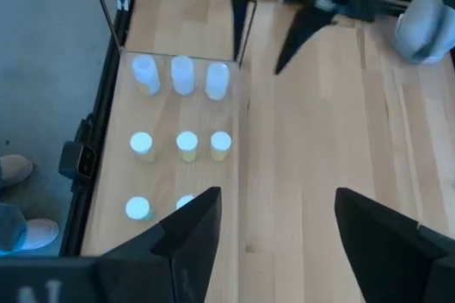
> I'm about to grab the bottle at pixel [144, 69]. How wide is it?
0.031 m
> Does the white pot or the bottle at pixel [144, 69] sit farther from the camera?
The white pot
